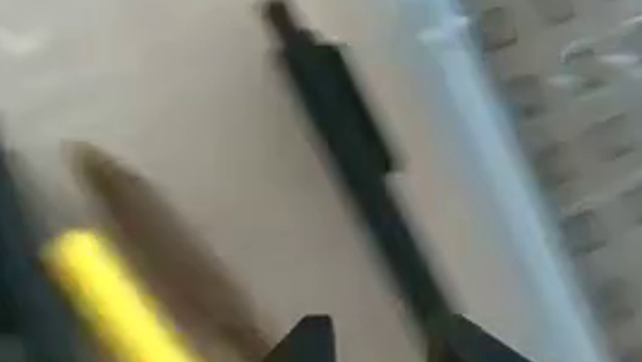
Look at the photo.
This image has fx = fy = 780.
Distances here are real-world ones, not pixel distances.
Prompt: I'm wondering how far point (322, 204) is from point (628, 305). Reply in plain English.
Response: About 0.079 m.

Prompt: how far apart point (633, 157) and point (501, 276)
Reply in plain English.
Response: Best guess: 0.047 m.

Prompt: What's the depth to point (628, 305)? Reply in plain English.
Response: Close to 0.185 m.

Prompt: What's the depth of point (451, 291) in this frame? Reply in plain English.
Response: I'd say 0.174 m.

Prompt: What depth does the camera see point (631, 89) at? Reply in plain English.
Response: 0.193 m from the camera.

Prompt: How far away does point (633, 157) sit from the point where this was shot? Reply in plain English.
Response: Approximately 0.191 m.

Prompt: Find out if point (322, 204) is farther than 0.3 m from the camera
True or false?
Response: False

